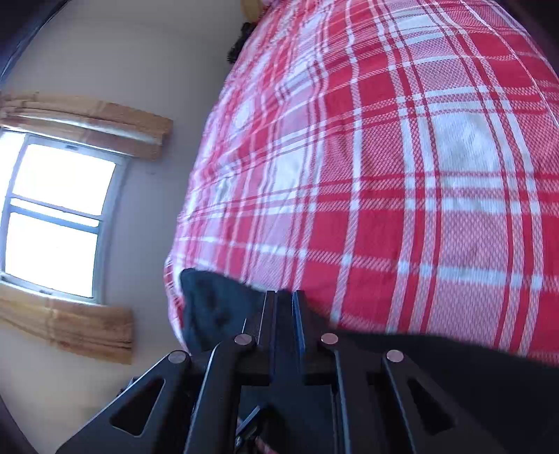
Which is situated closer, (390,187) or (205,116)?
(390,187)

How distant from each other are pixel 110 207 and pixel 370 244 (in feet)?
4.76

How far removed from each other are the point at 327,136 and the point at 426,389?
203 millimetres

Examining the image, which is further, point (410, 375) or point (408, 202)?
point (408, 202)

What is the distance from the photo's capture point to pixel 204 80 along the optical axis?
1232 mm

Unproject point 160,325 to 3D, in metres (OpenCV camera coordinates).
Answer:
(-0.848, 0.595, 1.238)

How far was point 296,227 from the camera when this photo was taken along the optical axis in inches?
7.71

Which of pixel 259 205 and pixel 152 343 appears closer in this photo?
pixel 259 205

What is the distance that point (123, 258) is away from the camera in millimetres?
1088

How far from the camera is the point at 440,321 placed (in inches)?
3.51

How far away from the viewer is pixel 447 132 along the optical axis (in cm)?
9.7

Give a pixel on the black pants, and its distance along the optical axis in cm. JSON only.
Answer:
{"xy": [217, 307], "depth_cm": 24.7}

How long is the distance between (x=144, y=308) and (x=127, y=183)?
827 mm

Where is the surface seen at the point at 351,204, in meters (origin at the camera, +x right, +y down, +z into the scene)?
(0.053, -0.027, 0.154)

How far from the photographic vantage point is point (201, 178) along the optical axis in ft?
1.50

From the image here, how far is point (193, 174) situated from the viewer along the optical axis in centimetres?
55.3

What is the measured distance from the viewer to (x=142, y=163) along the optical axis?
43.12 inches

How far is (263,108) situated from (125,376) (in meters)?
1.81

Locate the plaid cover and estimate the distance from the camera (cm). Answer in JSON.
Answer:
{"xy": [402, 157], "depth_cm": 12.5}

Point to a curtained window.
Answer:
[52,217]
